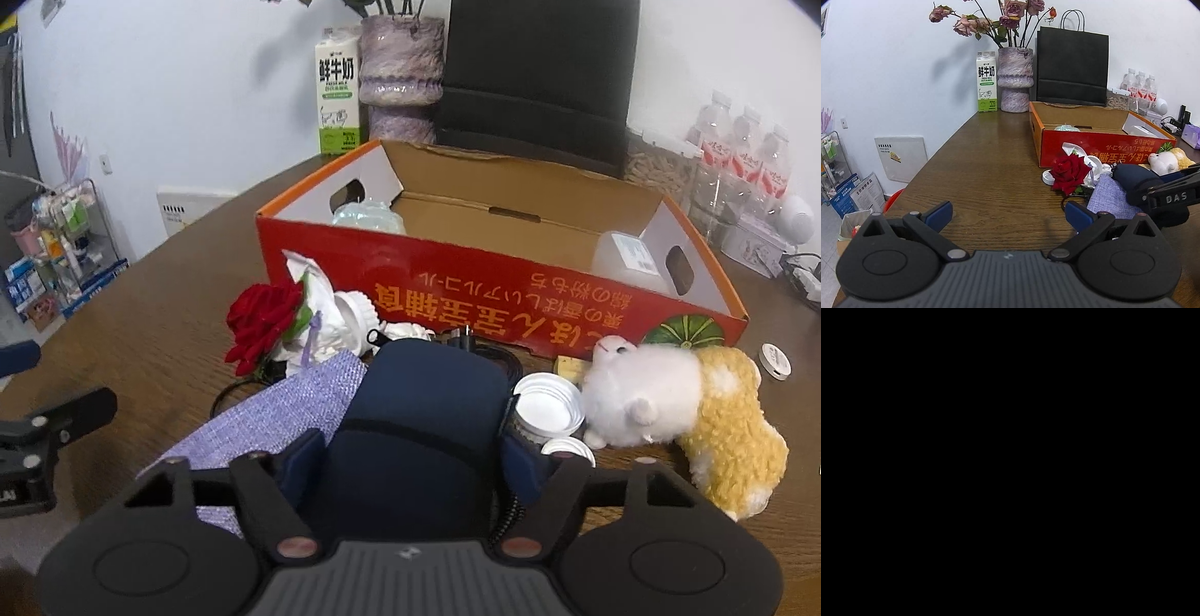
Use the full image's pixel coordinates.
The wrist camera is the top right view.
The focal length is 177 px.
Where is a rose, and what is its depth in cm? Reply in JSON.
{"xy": [1069, 174], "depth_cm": 23.1}
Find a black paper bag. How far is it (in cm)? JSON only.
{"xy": [1072, 69], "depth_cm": 54.1}
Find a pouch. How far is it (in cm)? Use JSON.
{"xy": [1112, 199], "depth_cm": 19.7}
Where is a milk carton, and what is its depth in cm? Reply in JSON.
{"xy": [987, 82], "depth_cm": 61.4}
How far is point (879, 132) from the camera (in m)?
0.903
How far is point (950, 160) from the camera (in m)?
0.345
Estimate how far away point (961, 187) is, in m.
0.267
